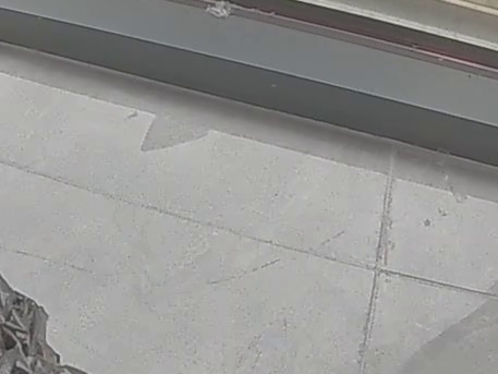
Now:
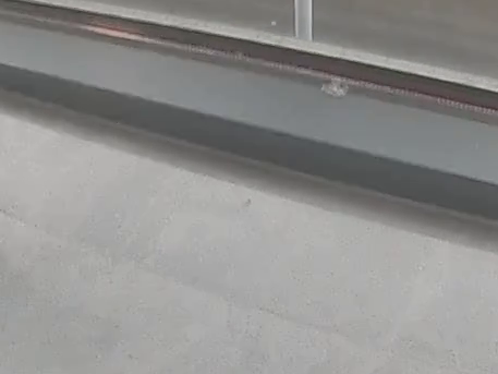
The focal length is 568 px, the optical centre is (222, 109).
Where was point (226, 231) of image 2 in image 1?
[113, 139]
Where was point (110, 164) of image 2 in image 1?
[3, 80]
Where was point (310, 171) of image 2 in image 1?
[194, 86]
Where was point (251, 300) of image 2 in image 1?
[137, 199]
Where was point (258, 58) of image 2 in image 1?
out of view
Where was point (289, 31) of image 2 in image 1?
out of view
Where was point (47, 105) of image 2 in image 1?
out of view
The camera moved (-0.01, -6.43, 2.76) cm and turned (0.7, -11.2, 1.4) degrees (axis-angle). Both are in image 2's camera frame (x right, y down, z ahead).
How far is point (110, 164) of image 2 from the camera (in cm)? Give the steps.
Match in image 1: (3, 80)
Lens distortion: too large to triangulate
Estimated depth ≈ 49.5 cm
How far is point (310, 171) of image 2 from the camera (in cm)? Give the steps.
Match in image 1: (194, 86)
Lens distortion: small
Without the rotation = (194, 86) rotated by (-0.7, 11.2, -1.4) degrees = (305, 92)
Disparity in y = 92 - 171 = -79 px
Pixels from centre = 92 - 109 = -17 px
Depth = (focal length · move down - pixels from centre · move ahead) / disparity = (568 · (-6.43) - (-17) · 2.76) / (-79) = (-3652.24 - (-46.92)) / (-79) = -3605.32 / (-79) = 45.6 cm
